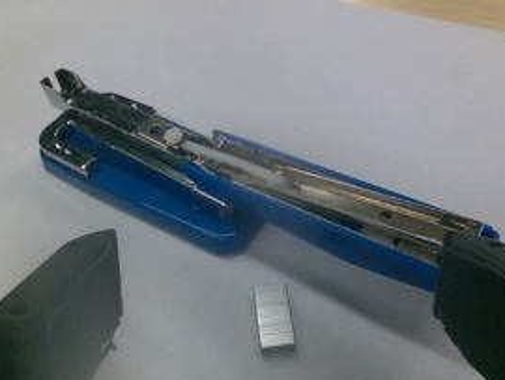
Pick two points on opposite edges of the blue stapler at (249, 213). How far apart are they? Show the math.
True size ~ 4.4 cm
Endpoints: (235, 252), (272, 150)
Size in pixels = sqrt((272 - 235)**2 + (252 - 150)**2) = 109 px
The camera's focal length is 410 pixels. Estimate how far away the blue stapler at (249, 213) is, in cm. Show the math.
Depth = focal length * true size / size in pixels = 410 * 4.4 / 109 = 16.6 cm
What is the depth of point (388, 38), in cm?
26.3
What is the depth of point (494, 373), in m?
0.08
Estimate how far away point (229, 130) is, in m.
0.22
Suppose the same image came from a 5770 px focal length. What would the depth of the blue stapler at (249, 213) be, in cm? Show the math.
Depth = focal length * true size / size in pixels = 5770 * 4.4 / 109 = 232.9 cm
